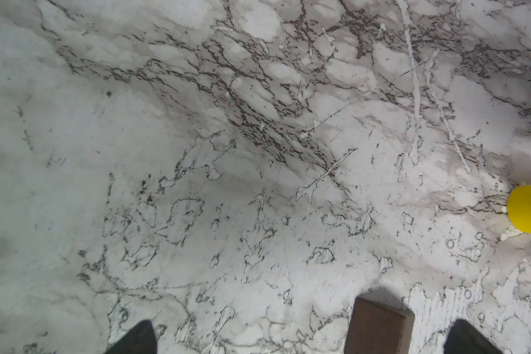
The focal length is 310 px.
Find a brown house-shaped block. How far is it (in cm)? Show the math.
Location: (378, 336)
Edges: (348, 331), (408, 346)
Apparent span = √((408 − 348)² + (346 − 331)²) = 62 px
Physical span ≈ 3.2 cm
Distance from the camera = focal length × physical span ÷ apparent span = 310 × 3.2 ÷ 62 = 16.0 cm
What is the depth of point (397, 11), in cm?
20.3
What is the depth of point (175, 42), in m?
0.167
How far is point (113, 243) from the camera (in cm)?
14.9
